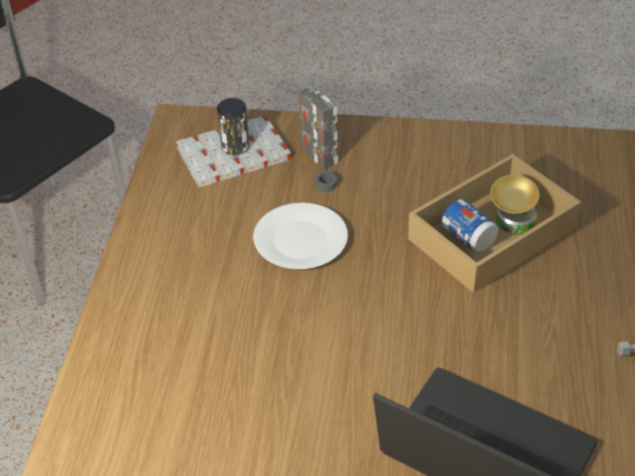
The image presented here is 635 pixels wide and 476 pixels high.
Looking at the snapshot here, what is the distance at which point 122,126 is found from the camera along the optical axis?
391.6cm

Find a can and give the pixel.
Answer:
(233, 126)

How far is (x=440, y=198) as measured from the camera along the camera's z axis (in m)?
2.25

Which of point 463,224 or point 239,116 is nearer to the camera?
point 463,224

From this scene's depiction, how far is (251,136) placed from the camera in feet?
8.22

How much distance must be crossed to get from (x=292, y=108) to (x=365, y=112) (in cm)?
27.3

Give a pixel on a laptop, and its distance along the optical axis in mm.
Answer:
[481, 423], 1921 mm

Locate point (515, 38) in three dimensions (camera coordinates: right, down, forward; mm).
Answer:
(787, -795, 4258)

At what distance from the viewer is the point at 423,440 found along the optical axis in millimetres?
1759

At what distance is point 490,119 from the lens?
3.90m

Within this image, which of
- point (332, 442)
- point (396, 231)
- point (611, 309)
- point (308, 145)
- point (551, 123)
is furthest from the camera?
point (551, 123)

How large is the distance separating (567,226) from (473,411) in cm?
52.5

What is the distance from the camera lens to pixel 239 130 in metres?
2.41

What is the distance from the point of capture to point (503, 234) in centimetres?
227.6

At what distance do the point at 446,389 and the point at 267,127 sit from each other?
2.790 ft

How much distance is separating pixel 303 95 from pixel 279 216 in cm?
27.8

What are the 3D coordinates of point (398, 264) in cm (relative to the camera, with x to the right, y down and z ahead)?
(16.8, 5.5, 222.5)

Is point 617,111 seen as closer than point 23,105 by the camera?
No

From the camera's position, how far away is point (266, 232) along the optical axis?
2.29 meters
